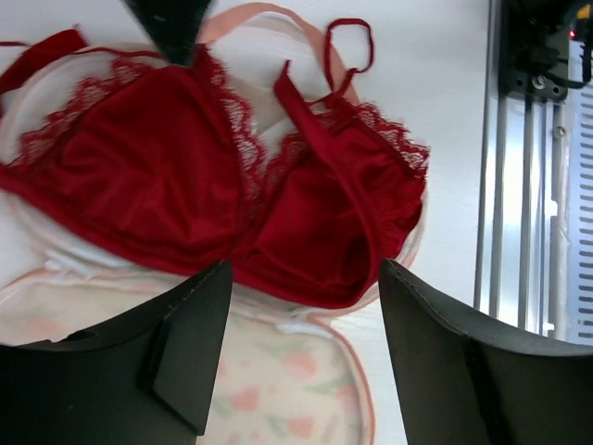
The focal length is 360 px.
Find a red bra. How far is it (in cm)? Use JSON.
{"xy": [157, 175], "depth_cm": 25.8}
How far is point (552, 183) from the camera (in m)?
0.35
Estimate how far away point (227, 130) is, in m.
0.25
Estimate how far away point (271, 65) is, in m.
0.32
